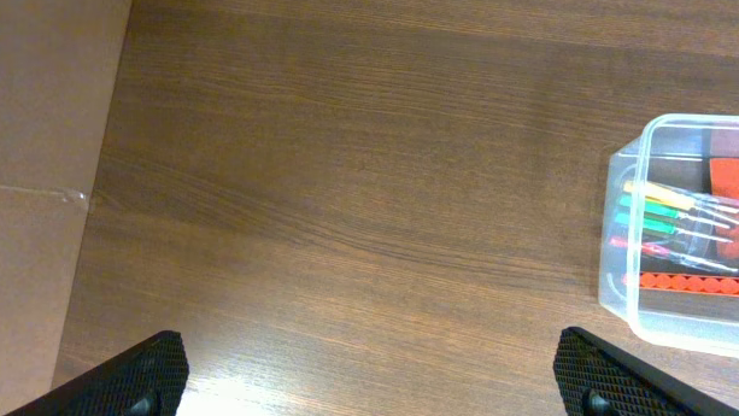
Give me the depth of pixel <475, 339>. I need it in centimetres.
roughly 41.8 centimeters

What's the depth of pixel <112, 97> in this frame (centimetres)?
roughly 53.7 centimeters

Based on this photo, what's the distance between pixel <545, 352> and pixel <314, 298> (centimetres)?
roughly 25.9 centimeters

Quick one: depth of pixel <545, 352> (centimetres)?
roughly 40.4 centimeters

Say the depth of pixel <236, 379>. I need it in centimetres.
roughly 46.6 centimeters

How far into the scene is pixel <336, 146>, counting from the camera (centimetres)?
roughly 46.8 centimeters

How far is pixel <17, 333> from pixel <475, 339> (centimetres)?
roughly 53.4 centimeters

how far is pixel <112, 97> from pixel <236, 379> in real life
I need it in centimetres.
roughly 41.2 centimeters

